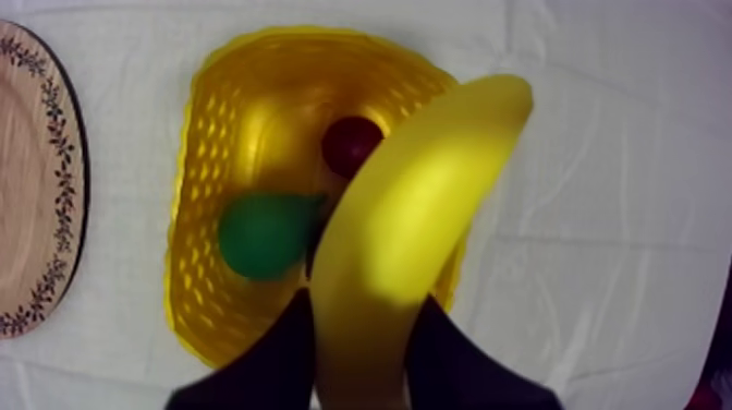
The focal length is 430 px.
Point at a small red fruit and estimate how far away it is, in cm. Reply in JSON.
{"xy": [350, 143], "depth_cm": 29.2}
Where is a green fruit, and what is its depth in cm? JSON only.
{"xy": [263, 234], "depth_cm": 26.9}
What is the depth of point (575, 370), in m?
0.418
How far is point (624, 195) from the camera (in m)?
0.396
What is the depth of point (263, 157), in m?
0.314
